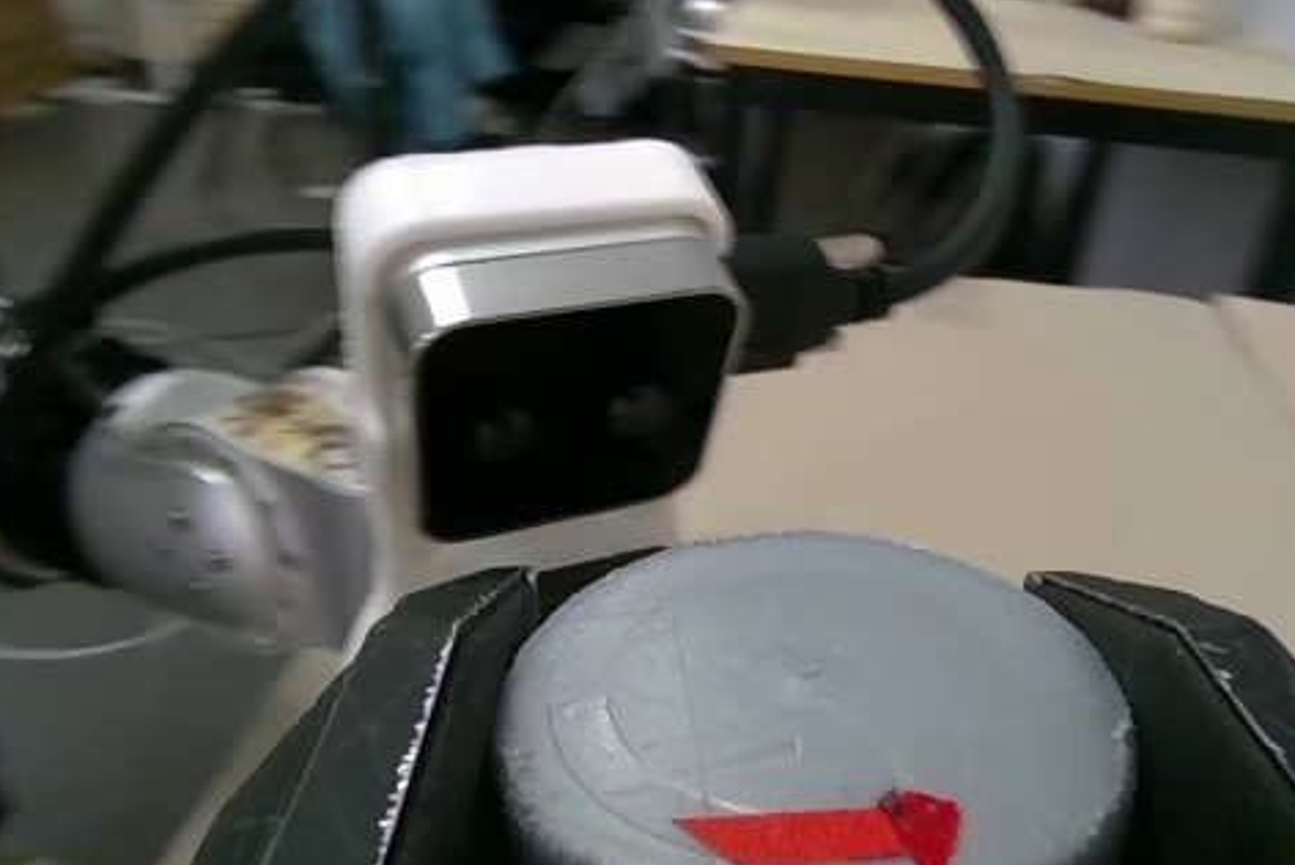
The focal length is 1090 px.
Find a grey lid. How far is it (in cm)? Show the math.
Pixel: (799, 671)
Edge pixels: (503, 781), (1131, 781)
Apparent size = 1131 − 503 = 628 px
True size ≈ 4.2 cm
Distance from the camera = focal length × true size ÷ apparent size = 1090 × 4.2 ÷ 628 = 7.3 cm
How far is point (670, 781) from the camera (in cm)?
7.1
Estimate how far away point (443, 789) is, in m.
0.066
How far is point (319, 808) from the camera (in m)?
0.062
